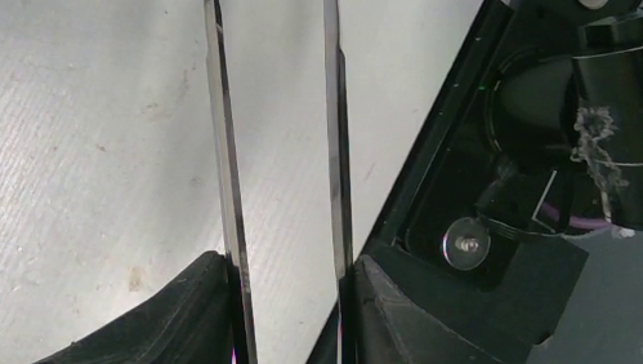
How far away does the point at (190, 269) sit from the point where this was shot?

About 5 inches

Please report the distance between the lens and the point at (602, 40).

About 8 inches

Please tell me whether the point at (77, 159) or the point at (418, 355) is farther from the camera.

The point at (77, 159)

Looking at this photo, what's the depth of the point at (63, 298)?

About 10 inches

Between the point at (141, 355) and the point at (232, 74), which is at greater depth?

The point at (232, 74)

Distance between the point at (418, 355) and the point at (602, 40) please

About 7 inches

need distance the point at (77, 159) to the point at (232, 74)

About 3 inches

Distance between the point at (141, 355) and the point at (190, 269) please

About 2 inches

